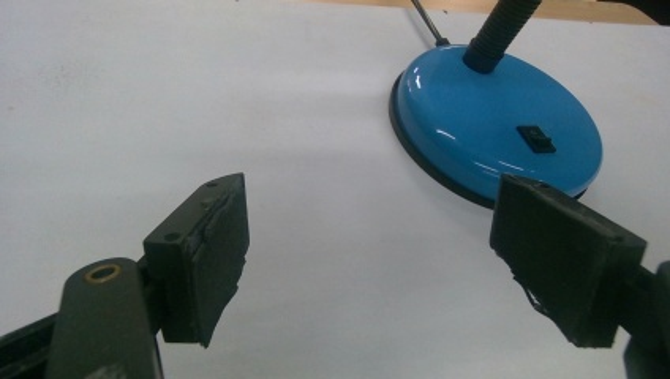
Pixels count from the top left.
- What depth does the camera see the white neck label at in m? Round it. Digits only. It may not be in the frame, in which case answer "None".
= None
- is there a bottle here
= No.
- Let me know the depth of the black switch. (in m) Round it. Digits only. It may not be in the frame, in which case answer "None".
= 0.20
- Please compute the straight-line distance between point <444, 163> and point <324, 185>. (in m) Round it. Digits only.
= 0.07
- depth from camera for point <411, 87>
(in m) Round it. Digits only.
= 0.22
